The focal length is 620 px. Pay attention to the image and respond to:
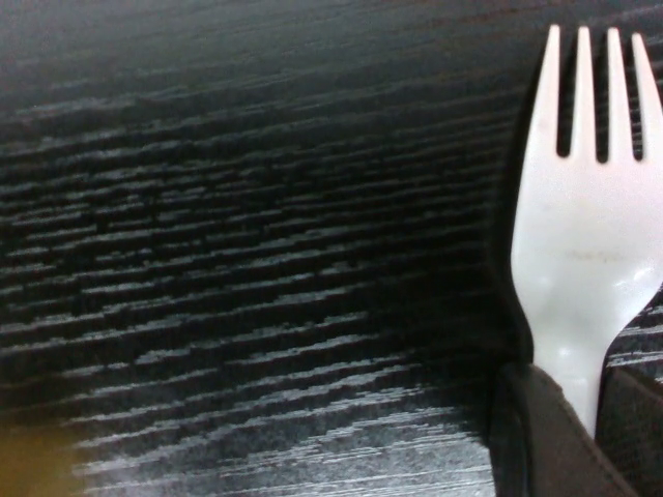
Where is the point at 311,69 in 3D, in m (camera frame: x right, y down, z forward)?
(-0.003, -0.038, 0.128)

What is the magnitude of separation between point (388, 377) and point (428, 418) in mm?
13

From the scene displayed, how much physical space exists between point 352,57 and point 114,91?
0.161ft

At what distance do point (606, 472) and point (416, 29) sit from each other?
0.294 ft

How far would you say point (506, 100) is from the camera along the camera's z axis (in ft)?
0.421

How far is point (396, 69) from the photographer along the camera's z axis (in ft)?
0.421

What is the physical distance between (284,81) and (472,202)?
0.047m

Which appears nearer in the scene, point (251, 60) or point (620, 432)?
point (620, 432)

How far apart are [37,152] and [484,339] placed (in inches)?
3.97

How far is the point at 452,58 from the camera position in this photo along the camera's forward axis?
0.128 metres

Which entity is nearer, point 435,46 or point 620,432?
point 620,432

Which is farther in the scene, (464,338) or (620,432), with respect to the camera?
(464,338)

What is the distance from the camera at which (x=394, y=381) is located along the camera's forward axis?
0.446ft

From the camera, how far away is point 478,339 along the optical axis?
134 millimetres

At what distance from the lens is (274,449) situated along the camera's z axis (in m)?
0.138

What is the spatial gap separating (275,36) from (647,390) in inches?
3.71

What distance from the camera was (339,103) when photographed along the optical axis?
0.423 feet

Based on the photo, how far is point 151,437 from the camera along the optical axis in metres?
0.137

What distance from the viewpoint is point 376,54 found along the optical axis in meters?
0.128

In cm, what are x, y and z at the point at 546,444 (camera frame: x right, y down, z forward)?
(2.9, 2.5, 8.3)

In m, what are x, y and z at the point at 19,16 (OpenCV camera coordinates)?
(-0.062, -0.049, 0.127)
